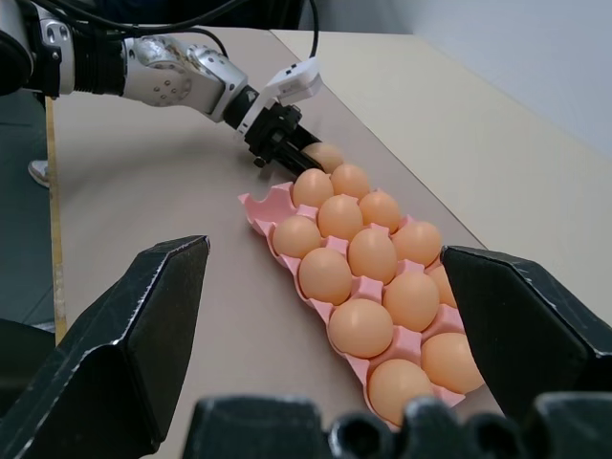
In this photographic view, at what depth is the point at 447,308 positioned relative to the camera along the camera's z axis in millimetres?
278

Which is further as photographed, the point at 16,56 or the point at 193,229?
the point at 193,229

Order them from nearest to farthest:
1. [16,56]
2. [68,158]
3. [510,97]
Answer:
[16,56]
[68,158]
[510,97]

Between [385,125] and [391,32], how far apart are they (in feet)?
1.610

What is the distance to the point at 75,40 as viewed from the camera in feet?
0.980

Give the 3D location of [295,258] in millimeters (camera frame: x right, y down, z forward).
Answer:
(-4, 23, 295)

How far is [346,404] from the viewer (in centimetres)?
25.1

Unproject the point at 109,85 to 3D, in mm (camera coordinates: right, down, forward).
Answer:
(-166, -125, 329)

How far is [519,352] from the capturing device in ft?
0.232

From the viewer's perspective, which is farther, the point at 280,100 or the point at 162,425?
the point at 280,100

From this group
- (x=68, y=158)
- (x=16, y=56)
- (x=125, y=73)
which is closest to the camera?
(x=16, y=56)

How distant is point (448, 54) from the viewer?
78.4 centimetres

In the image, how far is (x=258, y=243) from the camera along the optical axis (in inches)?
13.67

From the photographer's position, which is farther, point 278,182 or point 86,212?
point 278,182

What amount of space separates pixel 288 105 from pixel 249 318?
0.222 meters

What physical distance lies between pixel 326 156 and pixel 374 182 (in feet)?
0.242

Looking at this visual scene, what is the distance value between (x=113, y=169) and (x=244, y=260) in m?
0.176

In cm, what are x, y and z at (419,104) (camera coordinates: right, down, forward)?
(19.7, -20.7, 63.0)

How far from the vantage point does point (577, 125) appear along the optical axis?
60.4cm

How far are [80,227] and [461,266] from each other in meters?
0.325

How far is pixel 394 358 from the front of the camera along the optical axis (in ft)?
0.832

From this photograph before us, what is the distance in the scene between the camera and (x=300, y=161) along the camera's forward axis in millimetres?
397

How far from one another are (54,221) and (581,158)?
69.7cm
